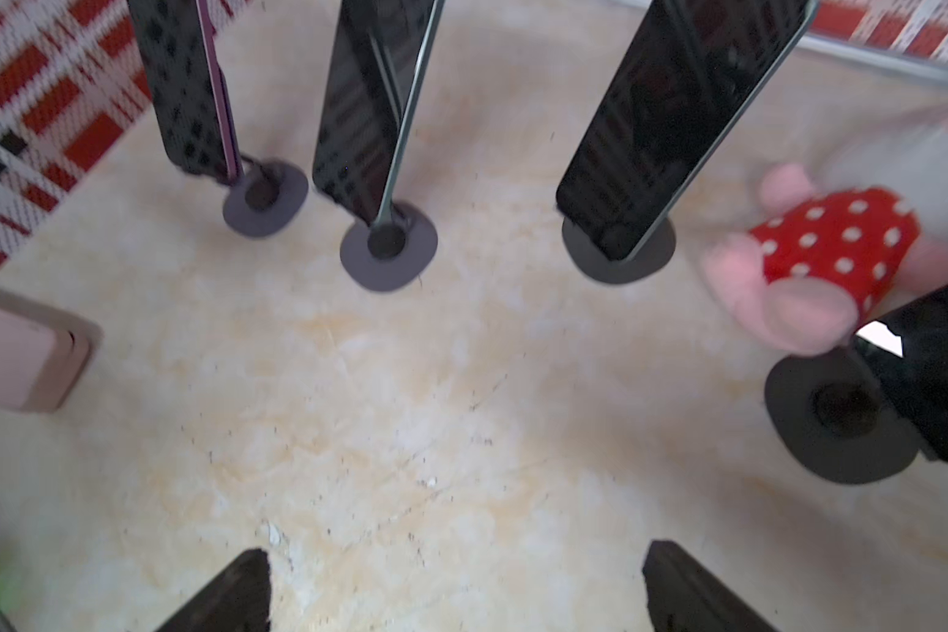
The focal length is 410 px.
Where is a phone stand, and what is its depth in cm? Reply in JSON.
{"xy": [387, 253], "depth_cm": 35.2}
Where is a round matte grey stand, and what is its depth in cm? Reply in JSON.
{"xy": [256, 223], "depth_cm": 39.0}
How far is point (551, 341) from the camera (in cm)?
31.0
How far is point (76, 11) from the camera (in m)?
0.440
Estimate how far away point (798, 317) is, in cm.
22.1
